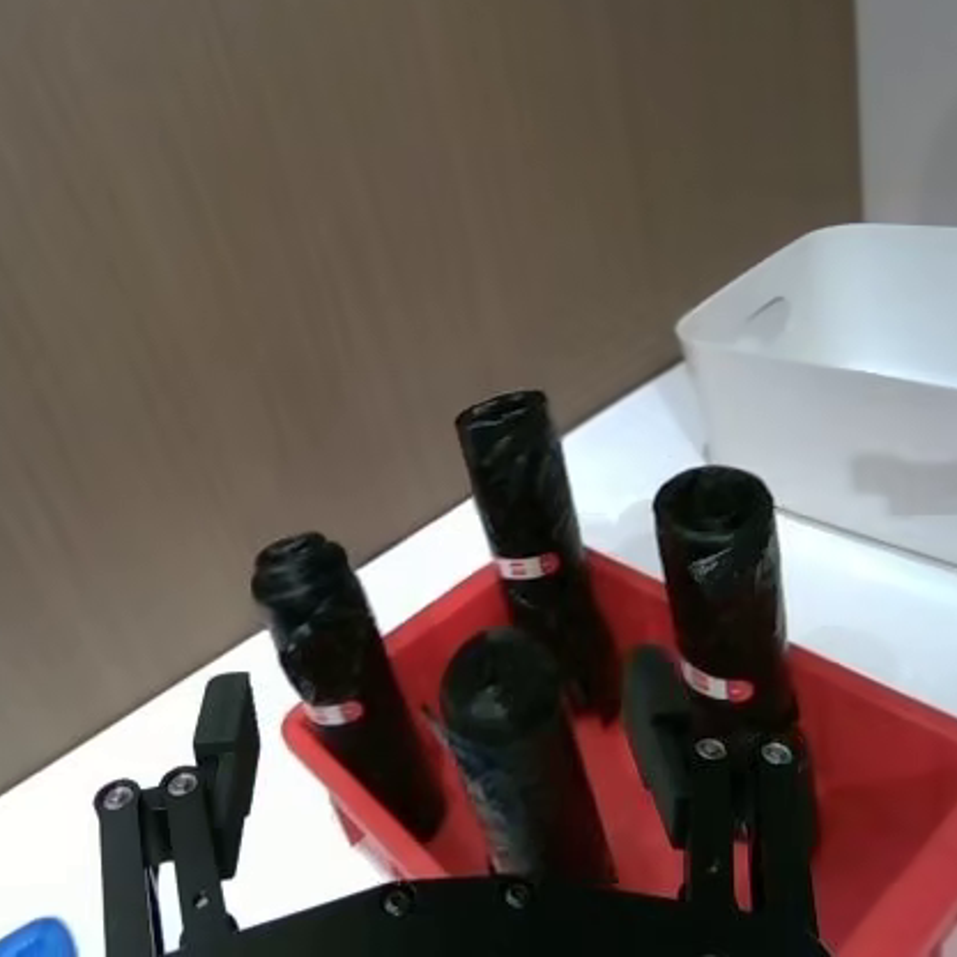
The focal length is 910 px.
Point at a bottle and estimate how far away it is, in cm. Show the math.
Pixel: (518, 762)
Edge pixels: (463, 779), (576, 747)
Size in the image = sqrt((576 - 463)^2 + (779 - 747)^2) = 117 px
Physical size: about 3.7 cm
Distance from the camera = focal length * physical size / size in the image = 910 * 3.7 / 117 = 28.8 cm
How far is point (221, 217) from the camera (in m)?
0.523
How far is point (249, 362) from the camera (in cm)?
55.3
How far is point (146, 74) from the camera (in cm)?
48.3
